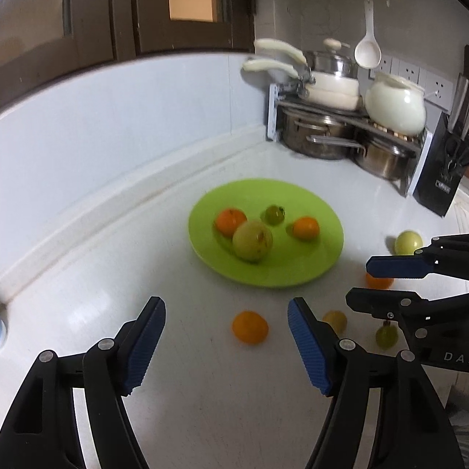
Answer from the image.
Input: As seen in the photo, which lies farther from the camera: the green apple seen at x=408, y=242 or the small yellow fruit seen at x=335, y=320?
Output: the green apple
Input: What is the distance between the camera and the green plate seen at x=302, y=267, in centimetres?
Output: about 25.6 cm
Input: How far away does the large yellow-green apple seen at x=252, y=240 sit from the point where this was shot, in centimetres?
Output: about 24.5 cm
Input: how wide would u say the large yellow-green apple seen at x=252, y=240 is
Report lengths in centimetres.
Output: about 4.7 cm
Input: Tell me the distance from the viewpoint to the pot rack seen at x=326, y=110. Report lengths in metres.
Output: about 0.402 m
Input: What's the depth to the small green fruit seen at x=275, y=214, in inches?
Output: about 12.0 in
